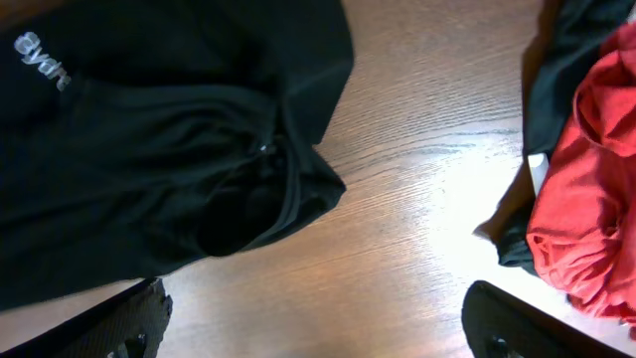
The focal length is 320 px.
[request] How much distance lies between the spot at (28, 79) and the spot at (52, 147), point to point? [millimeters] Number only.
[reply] 47
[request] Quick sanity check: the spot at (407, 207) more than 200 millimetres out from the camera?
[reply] Yes.
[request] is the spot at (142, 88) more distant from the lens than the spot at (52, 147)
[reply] No.
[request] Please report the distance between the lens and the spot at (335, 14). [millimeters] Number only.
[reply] 209
